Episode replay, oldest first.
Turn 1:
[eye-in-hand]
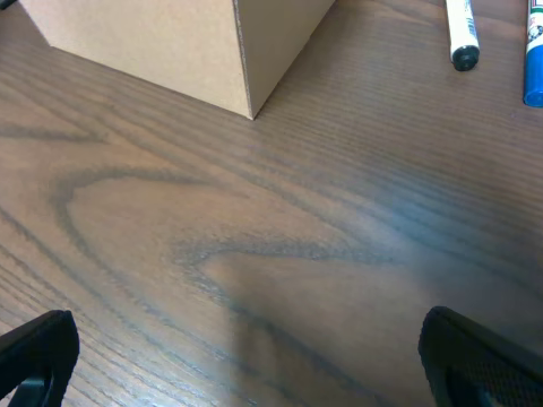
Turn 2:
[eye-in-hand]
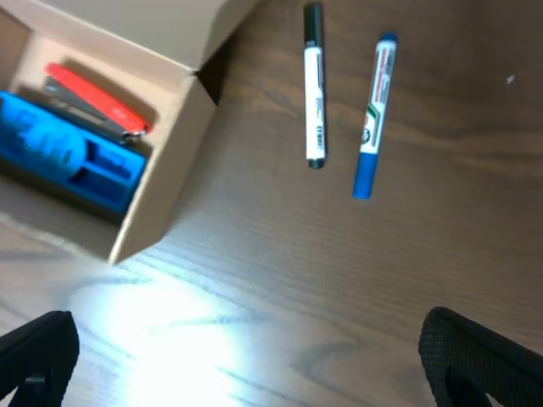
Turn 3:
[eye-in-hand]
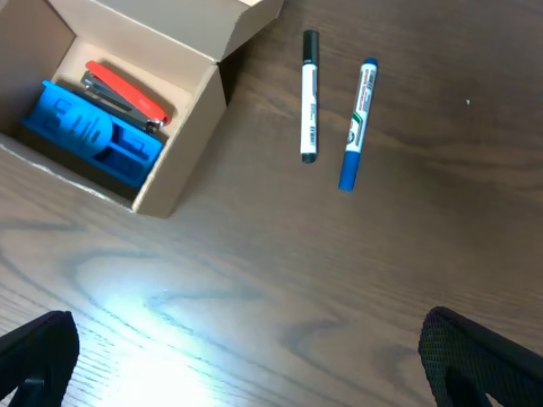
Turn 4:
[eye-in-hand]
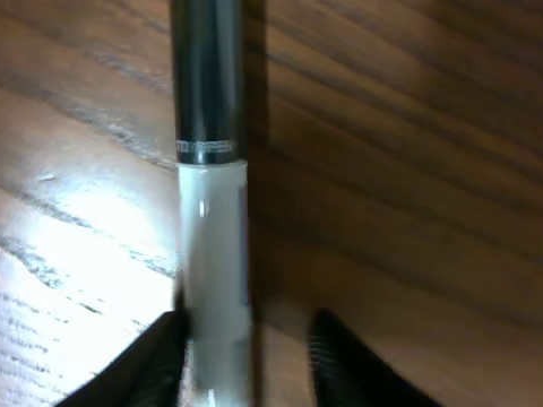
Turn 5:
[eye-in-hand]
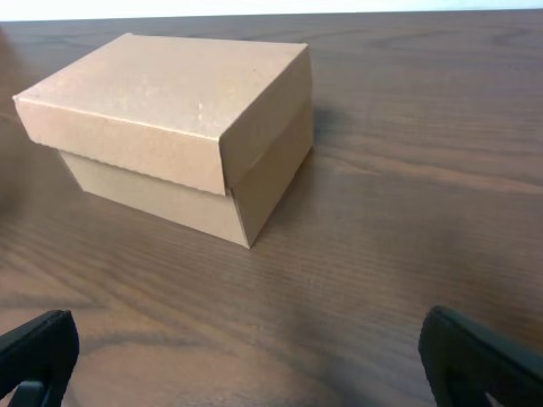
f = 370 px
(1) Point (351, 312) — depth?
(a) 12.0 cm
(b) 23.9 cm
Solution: b
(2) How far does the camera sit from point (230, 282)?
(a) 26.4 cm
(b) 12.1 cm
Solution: a
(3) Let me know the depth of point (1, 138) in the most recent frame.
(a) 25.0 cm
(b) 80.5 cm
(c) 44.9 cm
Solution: c
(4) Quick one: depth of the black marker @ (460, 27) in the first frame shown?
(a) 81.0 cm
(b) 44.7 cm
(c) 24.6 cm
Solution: c
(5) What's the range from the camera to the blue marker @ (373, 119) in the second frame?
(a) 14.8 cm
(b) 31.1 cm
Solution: b
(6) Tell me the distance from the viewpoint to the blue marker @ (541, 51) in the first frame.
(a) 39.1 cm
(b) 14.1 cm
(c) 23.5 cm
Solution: c
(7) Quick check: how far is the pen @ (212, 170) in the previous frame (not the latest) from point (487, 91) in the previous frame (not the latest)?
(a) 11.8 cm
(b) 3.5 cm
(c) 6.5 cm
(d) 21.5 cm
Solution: c
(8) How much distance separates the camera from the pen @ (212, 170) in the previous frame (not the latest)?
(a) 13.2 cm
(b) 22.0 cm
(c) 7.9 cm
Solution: c
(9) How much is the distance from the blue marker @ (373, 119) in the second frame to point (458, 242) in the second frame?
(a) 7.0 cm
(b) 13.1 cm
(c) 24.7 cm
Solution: b
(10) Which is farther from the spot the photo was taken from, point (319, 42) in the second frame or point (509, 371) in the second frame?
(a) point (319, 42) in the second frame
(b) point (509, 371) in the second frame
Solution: a
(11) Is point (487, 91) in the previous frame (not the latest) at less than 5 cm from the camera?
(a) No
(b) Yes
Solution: a
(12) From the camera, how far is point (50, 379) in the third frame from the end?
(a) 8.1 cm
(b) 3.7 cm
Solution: a
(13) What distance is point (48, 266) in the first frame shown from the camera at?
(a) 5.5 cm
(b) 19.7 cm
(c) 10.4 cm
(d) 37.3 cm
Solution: b
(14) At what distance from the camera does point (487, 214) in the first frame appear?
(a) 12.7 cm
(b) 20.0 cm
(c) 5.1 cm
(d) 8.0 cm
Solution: b
